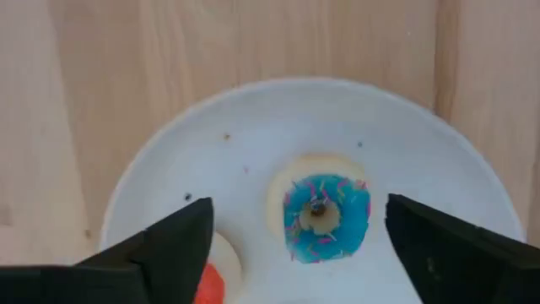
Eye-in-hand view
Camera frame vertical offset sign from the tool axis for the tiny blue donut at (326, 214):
down
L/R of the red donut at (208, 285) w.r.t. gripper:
left
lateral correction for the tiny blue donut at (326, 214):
right
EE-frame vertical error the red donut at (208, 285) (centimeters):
down by 5
